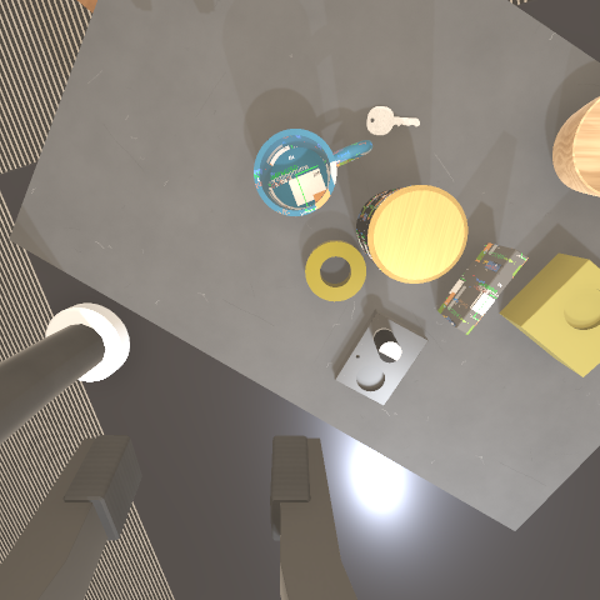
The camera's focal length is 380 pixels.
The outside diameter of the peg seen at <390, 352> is 0.022 meters.
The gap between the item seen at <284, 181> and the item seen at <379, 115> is 0.026 meters.
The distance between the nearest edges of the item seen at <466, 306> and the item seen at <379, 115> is 0.134 meters.
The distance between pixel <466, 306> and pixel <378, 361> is 0.110 meters.
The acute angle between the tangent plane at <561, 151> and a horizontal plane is 81 deg.
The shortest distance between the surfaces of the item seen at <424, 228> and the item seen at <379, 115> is 0.052 meters.
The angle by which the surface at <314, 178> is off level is 0 deg.
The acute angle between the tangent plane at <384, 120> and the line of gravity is 90 deg.
